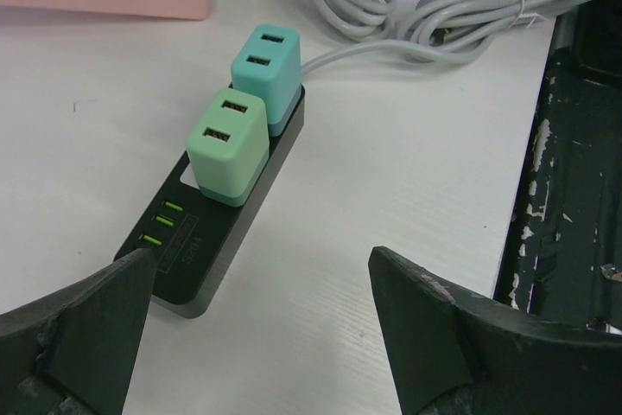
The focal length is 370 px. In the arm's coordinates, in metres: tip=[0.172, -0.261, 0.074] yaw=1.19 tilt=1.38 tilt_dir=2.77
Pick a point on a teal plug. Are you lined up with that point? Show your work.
Teal plug: at (267, 64)
Where the gripper would land if it went straight down: (270, 300)
Gap right in the image ≈ 0.003 m
Gap up in the image ≈ 0.099 m
Image right, in the arm's axes = (cos(yaw), sin(yaw)) = (cos(1.19), sin(1.19)) = (0.372, 0.928)
Image up, in the arm's axes = (-sin(yaw), cos(yaw)) = (-0.928, 0.372)
Move = gap right × image right + gap up × image up = 0.003 × (0.372, 0.928) + 0.099 × (-0.928, 0.372) = (-0.091, 0.040) m
Target = tip + move = (0.172, -0.261) + (-0.091, 0.040) = (0.081, -0.221) m
Length of the move = √((-0.091)² + 0.040²) = 0.099 m
Lined up (within 0.02 m)? 0.099 ≥ 0.02, so no
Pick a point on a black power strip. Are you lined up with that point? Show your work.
Black power strip: at (191, 228)
Where the gripper would land if it went straight down: (270, 300)
Gap right in the image ≈ -0.039 m
Gap up in the image ≈ 0.028 m
Image right, in the arm's axes = (cos(yaw), sin(yaw)) = (cos(1.19), sin(1.19)) = (0.372, 0.928)
Image up, in the arm's axes = (-sin(yaw), cos(yaw)) = (-0.928, 0.372)
Move = gap right × image right + gap up × image up = -0.039 × (0.372, 0.928) + 0.028 × (-0.928, 0.372) = (-0.040, -0.026) m
Target = tip + move = (0.172, -0.261) + (-0.040, -0.026) = (0.132, -0.287) m
Length of the move = √((-0.040)² + (-0.026)²) = 0.048 m
Lined up (within 0.02 m)? 0.048 ≥ 0.02, so no
